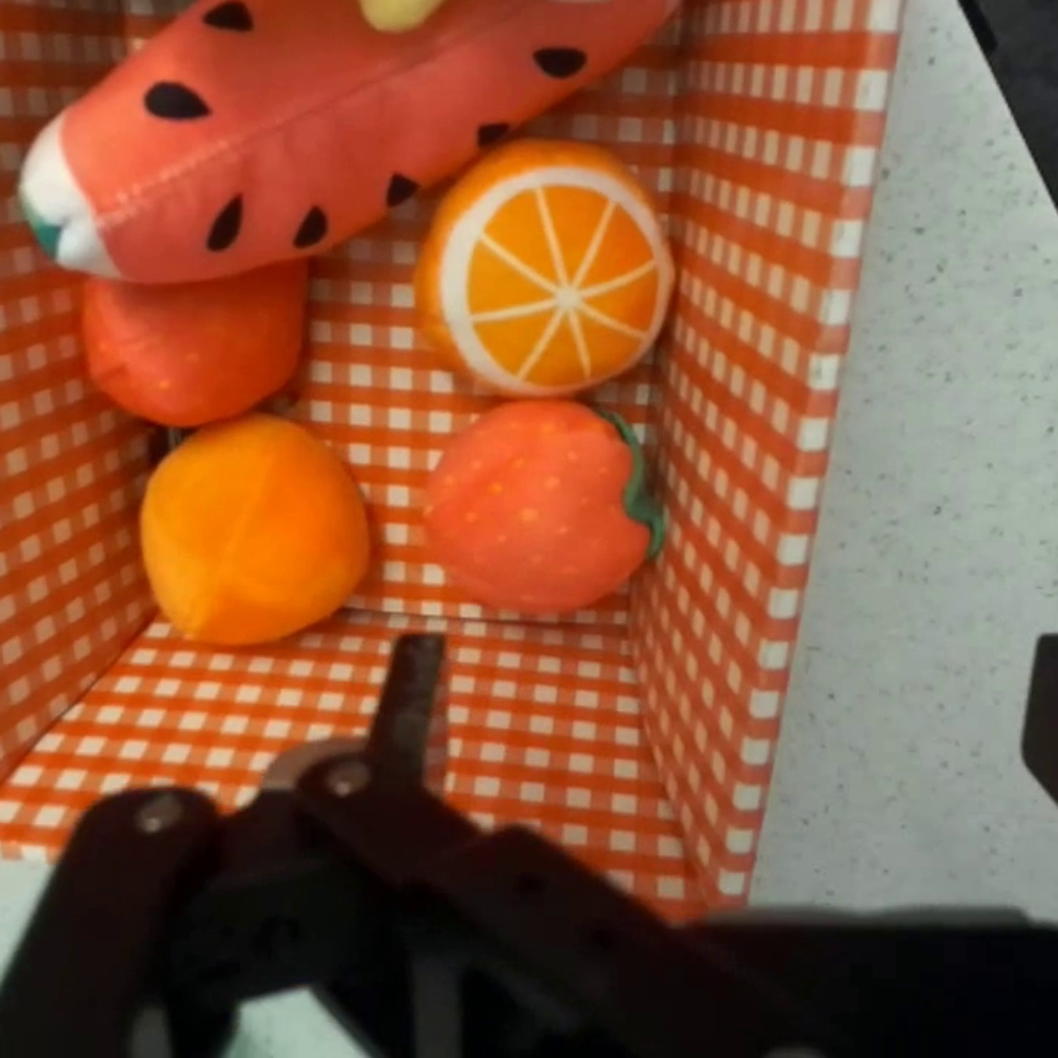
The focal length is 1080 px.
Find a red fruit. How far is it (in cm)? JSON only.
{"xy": [197, 353], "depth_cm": 24.4}
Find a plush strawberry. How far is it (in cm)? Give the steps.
Location: (535, 506)
Endpoints: (423, 506), (656, 506)
Apparent size = 656 − 423 = 233 px
Actual size ≈ 5.4 cm
Depth = focal length × actual size ÷ apparent size = 1080 × 5.4 ÷ 233 = 25.0 cm
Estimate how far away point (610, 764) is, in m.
0.253
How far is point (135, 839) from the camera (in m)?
0.104
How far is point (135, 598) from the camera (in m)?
0.285
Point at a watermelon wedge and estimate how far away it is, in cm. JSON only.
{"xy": [293, 153], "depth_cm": 20.6}
